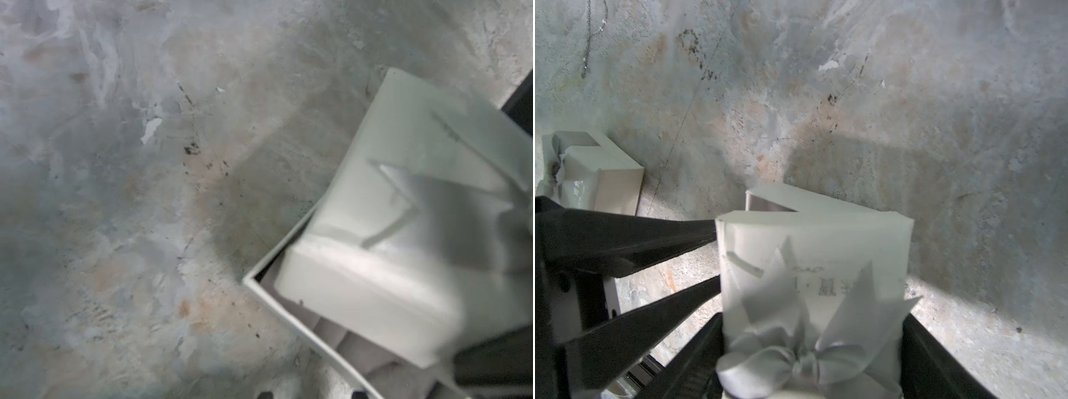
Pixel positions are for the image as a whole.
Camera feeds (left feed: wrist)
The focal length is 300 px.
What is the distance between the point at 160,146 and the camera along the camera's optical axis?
0.419ft

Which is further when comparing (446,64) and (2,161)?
(446,64)

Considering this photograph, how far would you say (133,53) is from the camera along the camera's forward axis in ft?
0.452

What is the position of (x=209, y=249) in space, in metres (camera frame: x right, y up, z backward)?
(-0.021, -0.018, -0.118)

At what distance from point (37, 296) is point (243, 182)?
78mm

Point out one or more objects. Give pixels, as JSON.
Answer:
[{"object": "jewelry box", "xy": [282, 313]}]

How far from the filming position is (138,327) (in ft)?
0.359

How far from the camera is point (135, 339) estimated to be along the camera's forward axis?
108 millimetres

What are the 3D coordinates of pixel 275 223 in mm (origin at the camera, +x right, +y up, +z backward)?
(4, -9, -122)

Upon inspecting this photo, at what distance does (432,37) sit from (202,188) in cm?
13.3

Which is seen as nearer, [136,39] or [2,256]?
[2,256]

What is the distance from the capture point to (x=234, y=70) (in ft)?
0.455

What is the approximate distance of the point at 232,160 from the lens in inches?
5.03

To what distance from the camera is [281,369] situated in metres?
0.107

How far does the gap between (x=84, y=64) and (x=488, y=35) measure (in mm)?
191

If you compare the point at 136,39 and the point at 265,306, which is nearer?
the point at 265,306

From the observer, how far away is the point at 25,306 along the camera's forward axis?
4.35 inches
